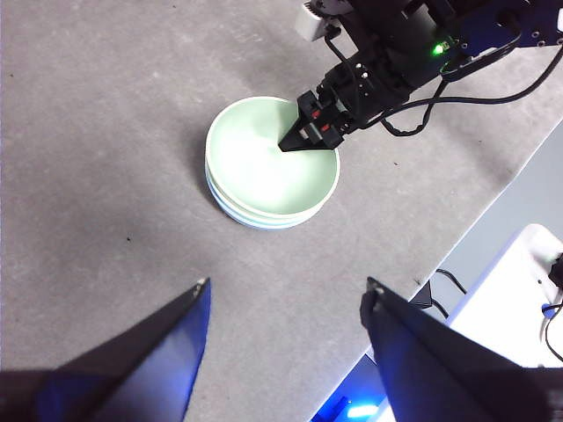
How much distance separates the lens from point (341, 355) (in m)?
0.42

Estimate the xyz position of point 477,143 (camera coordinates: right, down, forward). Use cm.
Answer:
(28.1, -10.1, 59.7)

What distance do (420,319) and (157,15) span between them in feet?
1.88

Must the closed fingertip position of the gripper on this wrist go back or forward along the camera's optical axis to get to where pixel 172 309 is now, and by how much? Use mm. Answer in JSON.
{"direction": "back", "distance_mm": 18}

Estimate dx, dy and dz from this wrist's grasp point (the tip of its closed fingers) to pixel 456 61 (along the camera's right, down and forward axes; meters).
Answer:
(0.131, -0.147, 0.191)

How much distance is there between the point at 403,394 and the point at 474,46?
0.939 ft

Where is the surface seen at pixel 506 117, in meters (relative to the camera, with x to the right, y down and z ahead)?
(0.345, -0.149, 0.635)

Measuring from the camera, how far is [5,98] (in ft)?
1.46

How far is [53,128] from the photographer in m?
0.44

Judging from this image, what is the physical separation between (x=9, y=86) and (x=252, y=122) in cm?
28.0

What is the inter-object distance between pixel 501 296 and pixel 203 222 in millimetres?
370

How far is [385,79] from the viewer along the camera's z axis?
1.121 ft

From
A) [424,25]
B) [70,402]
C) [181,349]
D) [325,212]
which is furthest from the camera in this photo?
[325,212]

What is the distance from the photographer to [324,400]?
15.73 inches

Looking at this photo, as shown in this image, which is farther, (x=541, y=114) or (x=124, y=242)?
(x=541, y=114)

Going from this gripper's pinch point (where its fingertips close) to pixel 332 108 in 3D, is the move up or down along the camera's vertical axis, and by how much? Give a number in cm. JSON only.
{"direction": "up", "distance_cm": 12.8}

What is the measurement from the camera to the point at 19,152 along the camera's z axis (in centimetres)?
42.3

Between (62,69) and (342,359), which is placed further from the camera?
(62,69)

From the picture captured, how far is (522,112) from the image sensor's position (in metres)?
0.65

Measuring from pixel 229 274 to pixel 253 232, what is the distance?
56 mm

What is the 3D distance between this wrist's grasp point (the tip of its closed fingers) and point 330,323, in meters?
0.33

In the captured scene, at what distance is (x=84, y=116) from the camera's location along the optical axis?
458mm

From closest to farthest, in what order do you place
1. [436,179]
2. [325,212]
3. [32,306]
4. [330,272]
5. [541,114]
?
[32,306] < [330,272] < [325,212] < [436,179] < [541,114]

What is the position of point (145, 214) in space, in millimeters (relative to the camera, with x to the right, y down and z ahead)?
(-152, 4, 428)

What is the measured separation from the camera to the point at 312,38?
1.192 feet

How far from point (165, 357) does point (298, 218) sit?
0.31 metres

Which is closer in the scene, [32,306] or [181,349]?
[181,349]
